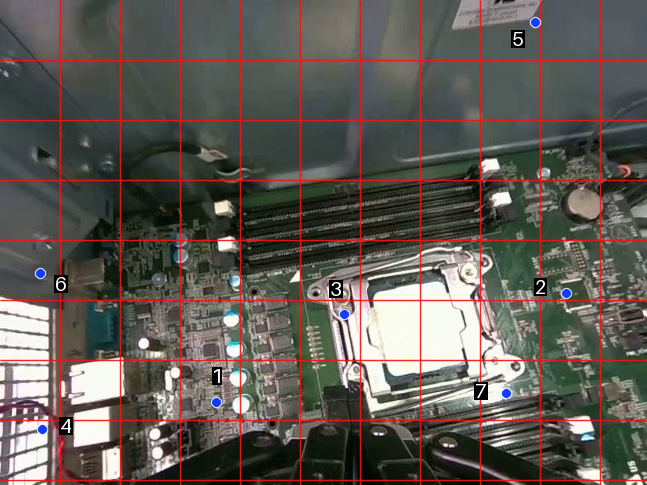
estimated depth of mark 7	20.0 cm
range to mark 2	21.7 cm
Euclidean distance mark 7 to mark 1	14.5 cm
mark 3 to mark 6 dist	13.7 cm
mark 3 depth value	20.8 cm
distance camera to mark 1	19.8 cm
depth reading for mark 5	14.5 cm
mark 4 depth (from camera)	15.6 cm
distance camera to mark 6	16.3 cm
